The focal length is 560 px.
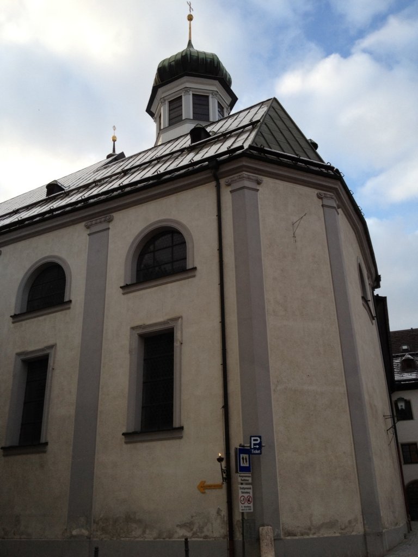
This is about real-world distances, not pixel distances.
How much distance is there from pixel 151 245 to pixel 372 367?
647 centimetres

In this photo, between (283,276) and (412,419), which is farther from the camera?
(412,419)

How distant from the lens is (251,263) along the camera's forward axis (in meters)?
12.5

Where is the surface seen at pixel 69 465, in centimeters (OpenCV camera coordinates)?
(-314, 421, 1256)

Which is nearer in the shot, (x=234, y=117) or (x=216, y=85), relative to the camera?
(x=234, y=117)

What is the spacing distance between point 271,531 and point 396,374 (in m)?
20.1

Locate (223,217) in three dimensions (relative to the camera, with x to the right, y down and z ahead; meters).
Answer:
(0.36, -1.45, 13.27)

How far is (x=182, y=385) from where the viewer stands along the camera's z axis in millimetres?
11969

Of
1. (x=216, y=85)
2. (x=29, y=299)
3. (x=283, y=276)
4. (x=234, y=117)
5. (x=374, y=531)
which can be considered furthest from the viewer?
(x=216, y=85)

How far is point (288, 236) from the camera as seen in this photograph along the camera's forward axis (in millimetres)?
13227

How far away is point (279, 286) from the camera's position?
12508 millimetres

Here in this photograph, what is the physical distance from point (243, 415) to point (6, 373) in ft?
23.1

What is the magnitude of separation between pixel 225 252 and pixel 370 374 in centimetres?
473

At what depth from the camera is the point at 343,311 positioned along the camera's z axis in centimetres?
1271

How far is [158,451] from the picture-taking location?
1163 centimetres

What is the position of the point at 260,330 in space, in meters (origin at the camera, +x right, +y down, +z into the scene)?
(1.10, 1.10, 11.84)

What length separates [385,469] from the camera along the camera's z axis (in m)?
12.7

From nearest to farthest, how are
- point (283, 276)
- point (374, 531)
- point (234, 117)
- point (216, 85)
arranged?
point (374, 531), point (283, 276), point (234, 117), point (216, 85)

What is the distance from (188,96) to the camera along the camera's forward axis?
1034 inches

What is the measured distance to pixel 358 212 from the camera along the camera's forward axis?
52.3 feet

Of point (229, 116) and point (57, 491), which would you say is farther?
point (229, 116)

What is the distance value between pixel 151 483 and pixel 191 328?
10.9 feet

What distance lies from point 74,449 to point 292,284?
6.16 metres
